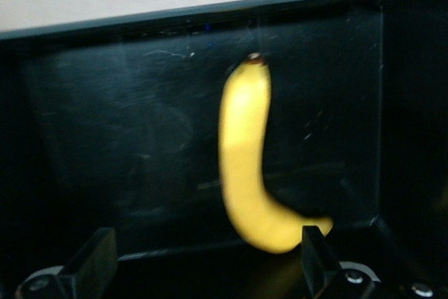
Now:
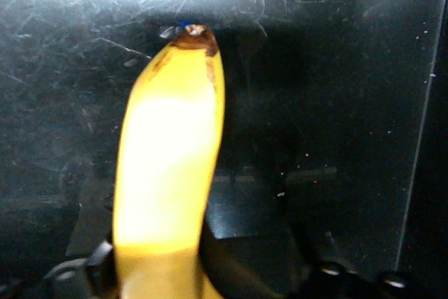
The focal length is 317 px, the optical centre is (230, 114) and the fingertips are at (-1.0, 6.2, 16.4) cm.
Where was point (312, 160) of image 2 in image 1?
[323, 115]
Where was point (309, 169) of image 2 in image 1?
[322, 121]
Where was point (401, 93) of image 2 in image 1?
[366, 76]
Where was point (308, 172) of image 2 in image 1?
[321, 123]
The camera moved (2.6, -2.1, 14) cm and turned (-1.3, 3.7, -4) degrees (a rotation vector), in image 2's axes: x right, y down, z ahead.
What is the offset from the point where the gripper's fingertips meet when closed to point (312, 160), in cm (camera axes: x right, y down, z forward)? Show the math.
Same point in image 1: (323, 115)
Lens distortion: small
Corrected for the turn = (323, 115) rotated by (1.3, -3.7, 4) degrees = (301, 114)
Shift in y = 114 - 160 = -46 px
Pixels from centre = 114 - 114 = 0 px
Depth = (focal length * move down - pixels from centre * move ahead) / shift = (317 * (-2.1) - 0 * 14) / (-46) = (-665.7 - 0) / (-46) = -665.7 / (-46) = 14.5 cm
Right of the camera = (x - centre x) * depth / focal length = (312 - 230) * 14.5 / 317 = 3.8 cm
Down from the camera = (y - centre y) * depth / focal length = (160 - 114) * 14.5 / 317 = 2.1 cm
From the fingertips = (right, down, depth) - fingertips = (3.8, 2.1, 14.5) - (-1.0, 6.2, 16.4) = (4.8, -4.1, -1.9) cm
Would the fingertips close on that exact spot? no
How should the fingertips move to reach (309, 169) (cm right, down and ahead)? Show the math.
Same point in image 1: (322, 121)
Lens distortion: small
Corrected for the turn = (322, 121) rotated by (1.3, -3.7, 4) degrees = (300, 119)
Shift in y = 119 - 169 = -50 px
Pixels from centre = 119 - 114 = 5 px
Depth = (focal length * move down - pixels from centre * move ahead) / shift = (317 * (-2.1) - 5 * 14) / (-50) = (-665.7 - 70) / (-50) = -735.7 / (-50) = 14.7 cm
Right of the camera = (x - centre x) * depth / focal length = (309 - 230) * 14.7 / 317 = 3.7 cm
Down from the camera = (y - centre y) * depth / focal length = (169 - 114) * 14.7 / 317 = 2.6 cm
From the fingertips = (right, down, depth) - fingertips = (3.7, 2.6, 14.7) - (-1.0, 6.2, 16.4) = (4.7, -3.6, -1.7) cm
Would the fingertips close on that exact spot? no
